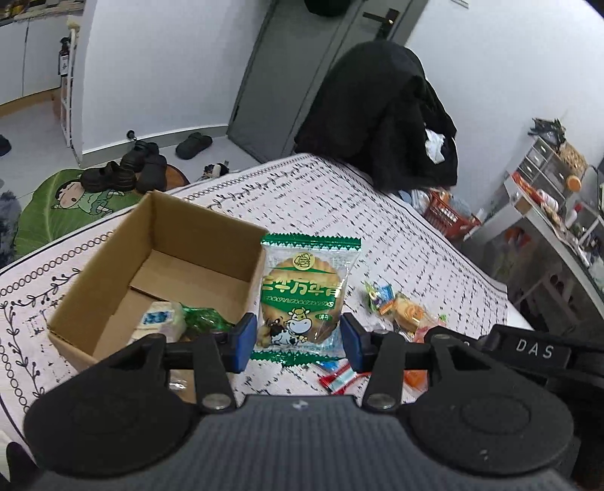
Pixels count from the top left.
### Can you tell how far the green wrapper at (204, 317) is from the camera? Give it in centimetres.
approx. 26.1 cm

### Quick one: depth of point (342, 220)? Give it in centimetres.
approx. 53.2 cm

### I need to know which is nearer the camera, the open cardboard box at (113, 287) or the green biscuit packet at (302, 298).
the green biscuit packet

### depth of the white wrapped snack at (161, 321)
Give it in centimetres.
approx. 23.4 cm

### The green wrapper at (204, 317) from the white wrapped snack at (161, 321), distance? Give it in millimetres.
approx. 44 mm

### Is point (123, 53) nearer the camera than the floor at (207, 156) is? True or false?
true

